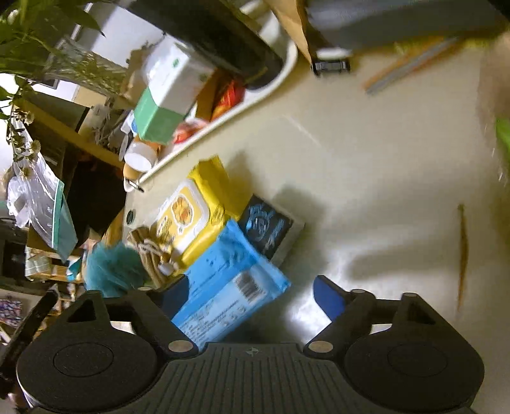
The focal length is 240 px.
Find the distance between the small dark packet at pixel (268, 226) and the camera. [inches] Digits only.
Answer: 7.4
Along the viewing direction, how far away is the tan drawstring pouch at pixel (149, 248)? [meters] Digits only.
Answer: 0.248
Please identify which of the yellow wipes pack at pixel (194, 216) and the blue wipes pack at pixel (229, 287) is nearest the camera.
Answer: blue wipes pack
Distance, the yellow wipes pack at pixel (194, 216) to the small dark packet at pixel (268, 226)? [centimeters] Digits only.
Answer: 8.3
